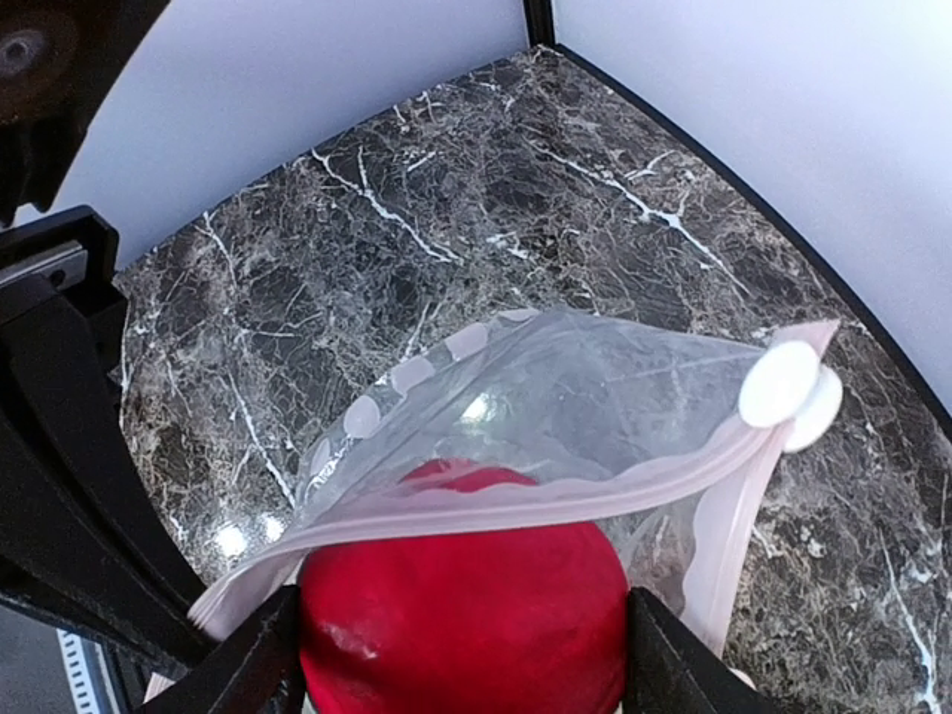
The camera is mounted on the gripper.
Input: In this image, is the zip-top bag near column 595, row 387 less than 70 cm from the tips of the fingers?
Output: Yes.
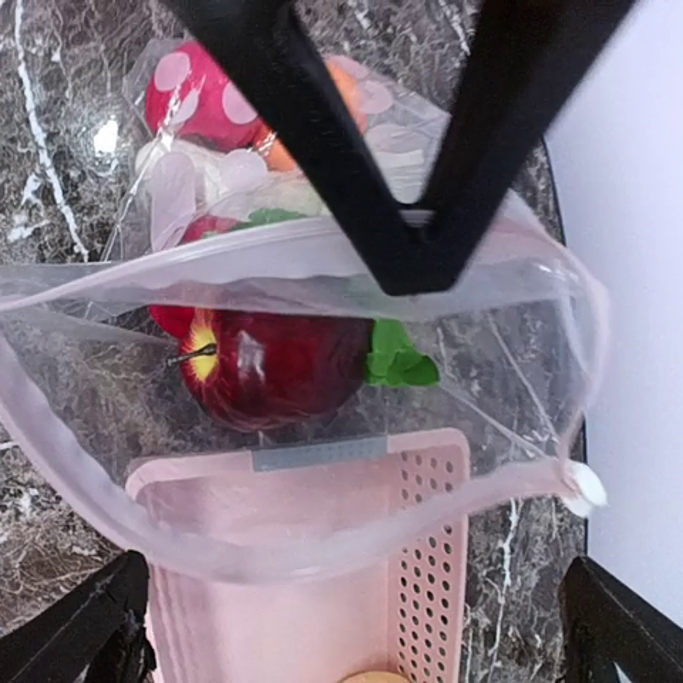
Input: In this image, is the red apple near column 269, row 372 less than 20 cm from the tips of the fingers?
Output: Yes.
